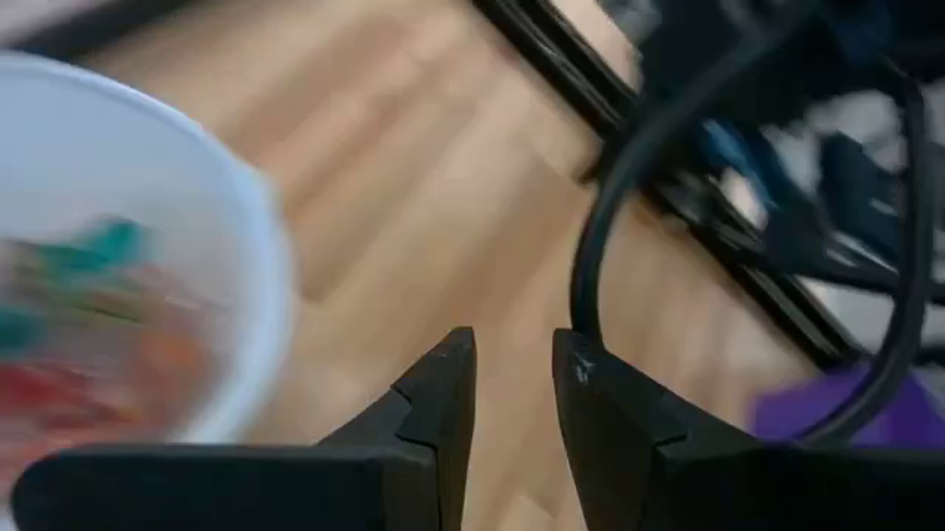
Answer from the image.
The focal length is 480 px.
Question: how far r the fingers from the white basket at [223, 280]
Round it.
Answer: 6 inches

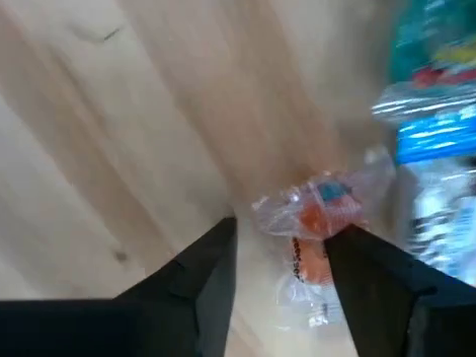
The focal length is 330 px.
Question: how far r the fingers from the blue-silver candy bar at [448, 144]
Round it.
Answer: 2 inches

